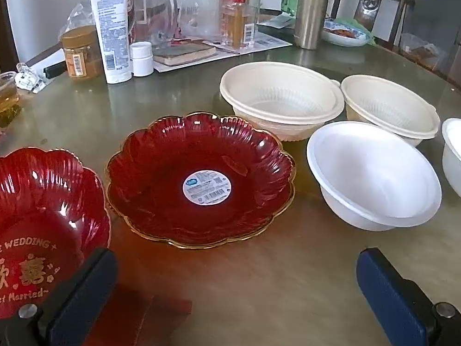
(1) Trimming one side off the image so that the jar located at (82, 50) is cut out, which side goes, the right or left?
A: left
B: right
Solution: A
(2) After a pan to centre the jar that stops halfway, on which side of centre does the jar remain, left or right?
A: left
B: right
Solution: A
